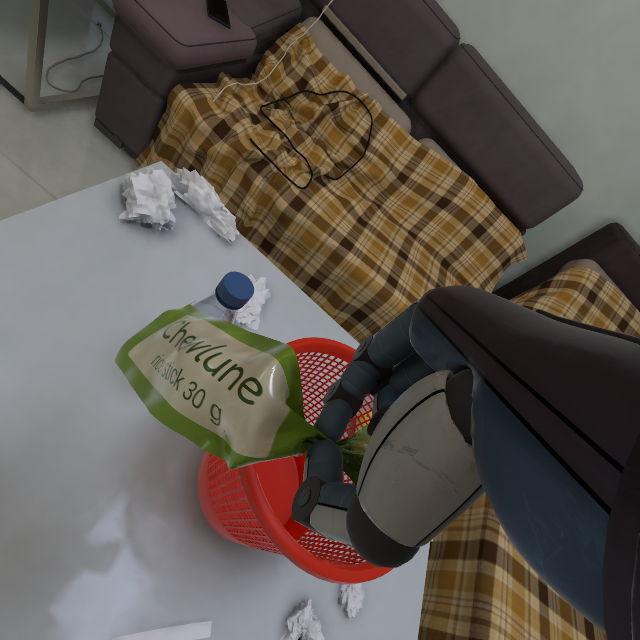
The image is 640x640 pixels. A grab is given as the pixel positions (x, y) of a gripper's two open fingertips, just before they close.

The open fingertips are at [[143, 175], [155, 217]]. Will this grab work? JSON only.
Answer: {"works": false, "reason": "slips"}

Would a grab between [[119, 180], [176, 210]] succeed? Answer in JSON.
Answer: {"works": true}

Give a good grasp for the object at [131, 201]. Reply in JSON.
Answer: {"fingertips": [[121, 188], [177, 204]]}

